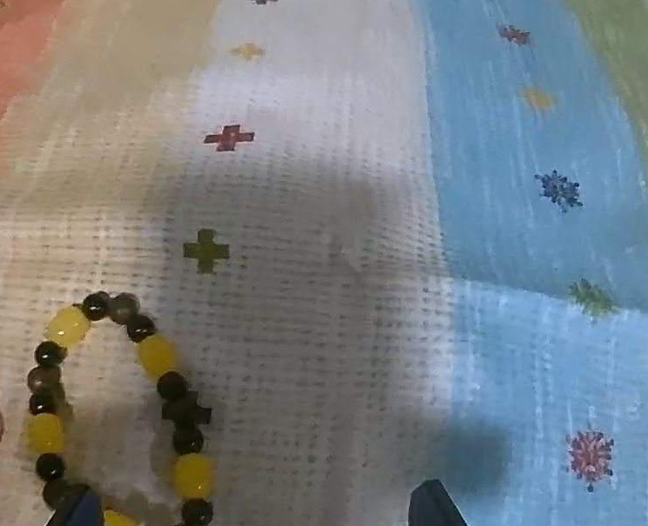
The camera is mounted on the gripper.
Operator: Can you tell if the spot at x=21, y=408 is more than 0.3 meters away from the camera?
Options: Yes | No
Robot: No
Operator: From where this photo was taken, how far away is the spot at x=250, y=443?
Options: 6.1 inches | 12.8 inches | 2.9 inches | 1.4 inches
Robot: 6.1 inches
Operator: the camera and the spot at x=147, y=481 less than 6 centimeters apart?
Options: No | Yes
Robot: No
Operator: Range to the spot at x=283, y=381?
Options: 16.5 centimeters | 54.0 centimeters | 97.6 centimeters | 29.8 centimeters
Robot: 16.5 centimeters
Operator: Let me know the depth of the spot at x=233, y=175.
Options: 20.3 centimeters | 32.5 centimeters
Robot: 20.3 centimeters
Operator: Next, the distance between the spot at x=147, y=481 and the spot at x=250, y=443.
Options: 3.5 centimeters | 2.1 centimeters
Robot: 3.5 centimeters
